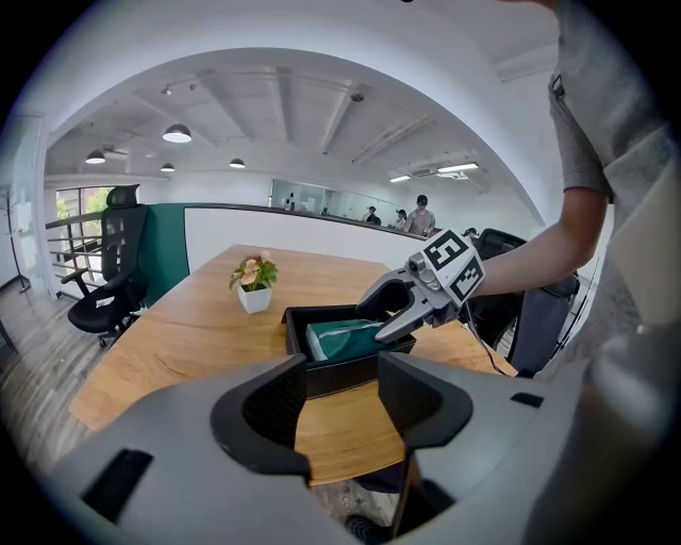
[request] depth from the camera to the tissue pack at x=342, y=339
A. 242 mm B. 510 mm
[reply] A. 242 mm
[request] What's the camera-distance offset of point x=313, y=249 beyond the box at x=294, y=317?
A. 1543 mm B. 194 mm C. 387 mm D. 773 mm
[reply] D. 773 mm
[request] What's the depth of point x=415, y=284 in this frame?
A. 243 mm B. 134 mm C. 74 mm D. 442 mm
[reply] A. 243 mm
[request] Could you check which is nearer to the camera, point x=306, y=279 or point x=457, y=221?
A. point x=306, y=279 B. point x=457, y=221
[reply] A. point x=306, y=279
